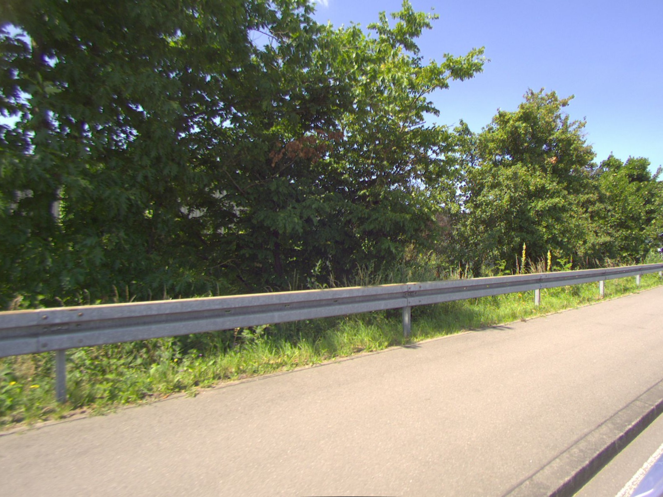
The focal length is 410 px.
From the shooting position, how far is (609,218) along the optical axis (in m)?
23.4

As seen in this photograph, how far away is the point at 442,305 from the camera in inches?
289

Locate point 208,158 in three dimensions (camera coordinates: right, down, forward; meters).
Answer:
(-3.06, -2.17, 10.41)

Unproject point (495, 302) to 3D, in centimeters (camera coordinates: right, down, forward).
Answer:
(331, 105, 814)

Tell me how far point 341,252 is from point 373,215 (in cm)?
230

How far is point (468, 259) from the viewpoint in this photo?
1361 centimetres

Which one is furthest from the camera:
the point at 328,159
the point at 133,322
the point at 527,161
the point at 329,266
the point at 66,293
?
the point at 133,322

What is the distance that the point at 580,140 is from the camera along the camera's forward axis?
13735 mm

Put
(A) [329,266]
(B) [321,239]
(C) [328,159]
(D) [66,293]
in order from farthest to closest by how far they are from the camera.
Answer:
(A) [329,266]
(C) [328,159]
(B) [321,239]
(D) [66,293]

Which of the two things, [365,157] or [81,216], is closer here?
[81,216]

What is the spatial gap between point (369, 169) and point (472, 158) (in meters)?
5.12

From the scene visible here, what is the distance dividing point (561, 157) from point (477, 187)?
3.64m

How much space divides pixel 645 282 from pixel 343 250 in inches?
423

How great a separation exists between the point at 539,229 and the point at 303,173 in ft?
26.4

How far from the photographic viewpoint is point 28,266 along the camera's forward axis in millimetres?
4860

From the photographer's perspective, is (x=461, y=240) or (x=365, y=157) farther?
(x=461, y=240)

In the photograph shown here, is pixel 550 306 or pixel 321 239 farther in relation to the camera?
pixel 321 239

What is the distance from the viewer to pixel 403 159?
35.2ft

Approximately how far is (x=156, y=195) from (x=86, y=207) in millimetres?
2110

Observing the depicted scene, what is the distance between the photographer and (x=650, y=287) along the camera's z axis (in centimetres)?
1270

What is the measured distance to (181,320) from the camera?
20.7m

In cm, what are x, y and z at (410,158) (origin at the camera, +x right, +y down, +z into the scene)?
(209, -230, 1073)

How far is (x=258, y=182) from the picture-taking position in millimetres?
10130
